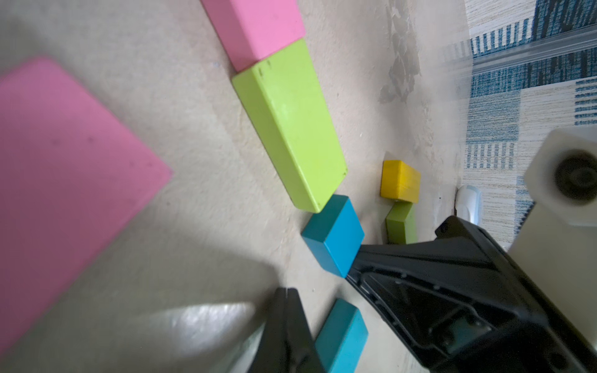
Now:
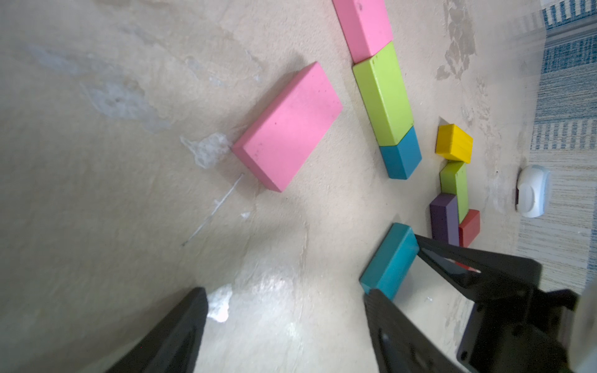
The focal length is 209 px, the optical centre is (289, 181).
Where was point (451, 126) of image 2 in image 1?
[398, 163]
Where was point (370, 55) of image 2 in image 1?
[257, 58]
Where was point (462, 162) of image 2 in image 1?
[410, 204]
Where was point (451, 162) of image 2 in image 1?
[398, 202]
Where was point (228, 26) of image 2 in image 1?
out of view
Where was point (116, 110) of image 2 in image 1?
out of view
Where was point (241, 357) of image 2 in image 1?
out of view
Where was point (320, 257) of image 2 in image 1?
out of view
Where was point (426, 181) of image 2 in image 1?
[370, 233]
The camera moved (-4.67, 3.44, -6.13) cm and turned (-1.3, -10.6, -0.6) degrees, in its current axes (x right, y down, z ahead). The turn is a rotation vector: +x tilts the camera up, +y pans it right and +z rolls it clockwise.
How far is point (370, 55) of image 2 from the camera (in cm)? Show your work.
Match in image 1: (257, 58)
Lens distortion: small, but non-square pixels can throw off triangulation
Depth by eye: about 12.6 cm
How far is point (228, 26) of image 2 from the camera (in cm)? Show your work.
Match in image 1: out of view, so can't triangulate
Depth by eye: about 9.1 cm
